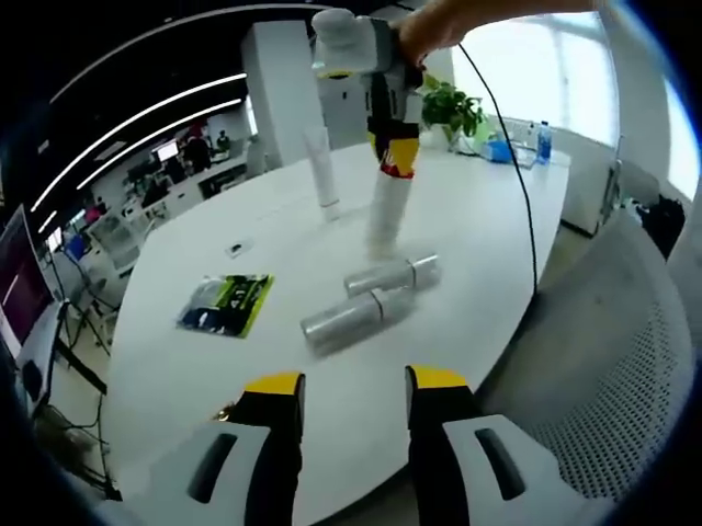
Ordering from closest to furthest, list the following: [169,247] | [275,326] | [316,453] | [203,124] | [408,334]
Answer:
[316,453]
[408,334]
[275,326]
[169,247]
[203,124]

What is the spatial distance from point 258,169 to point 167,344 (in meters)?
1.894

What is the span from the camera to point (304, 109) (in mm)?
2491

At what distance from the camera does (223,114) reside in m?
3.631

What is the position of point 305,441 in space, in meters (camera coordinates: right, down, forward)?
(-0.042, 0.151, 0.153)

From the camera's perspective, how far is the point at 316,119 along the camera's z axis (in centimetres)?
266.9

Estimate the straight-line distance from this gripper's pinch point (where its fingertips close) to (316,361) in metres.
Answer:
0.114

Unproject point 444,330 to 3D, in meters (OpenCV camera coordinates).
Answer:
(0.094, 0.070, 0.225)

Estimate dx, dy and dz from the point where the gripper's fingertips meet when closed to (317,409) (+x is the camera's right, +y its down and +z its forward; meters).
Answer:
(-0.031, 0.080, 0.054)

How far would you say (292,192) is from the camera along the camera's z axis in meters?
0.683

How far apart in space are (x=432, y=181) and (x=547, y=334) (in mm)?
504

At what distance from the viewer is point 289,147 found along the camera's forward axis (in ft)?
8.585

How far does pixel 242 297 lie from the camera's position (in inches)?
12.22

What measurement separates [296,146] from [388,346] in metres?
3.028

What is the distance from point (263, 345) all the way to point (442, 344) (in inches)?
7.71

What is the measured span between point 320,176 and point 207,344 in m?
0.340

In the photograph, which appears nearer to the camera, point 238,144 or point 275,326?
point 275,326

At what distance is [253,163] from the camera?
186.3cm

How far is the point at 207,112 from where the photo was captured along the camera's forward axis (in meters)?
3.394

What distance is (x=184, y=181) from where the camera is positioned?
2.317m

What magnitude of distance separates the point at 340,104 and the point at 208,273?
10.923 ft

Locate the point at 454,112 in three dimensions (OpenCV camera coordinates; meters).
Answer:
(0.440, -0.670, 0.804)

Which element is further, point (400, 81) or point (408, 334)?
point (408, 334)

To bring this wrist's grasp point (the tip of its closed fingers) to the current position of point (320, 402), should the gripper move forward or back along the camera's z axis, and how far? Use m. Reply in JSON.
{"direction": "forward", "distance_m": 0.058}

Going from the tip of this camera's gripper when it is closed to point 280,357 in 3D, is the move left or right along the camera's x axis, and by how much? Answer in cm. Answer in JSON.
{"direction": "left", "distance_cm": 7.8}

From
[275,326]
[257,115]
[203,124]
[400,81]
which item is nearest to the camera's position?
[400,81]

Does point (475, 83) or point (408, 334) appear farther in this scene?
point (475, 83)
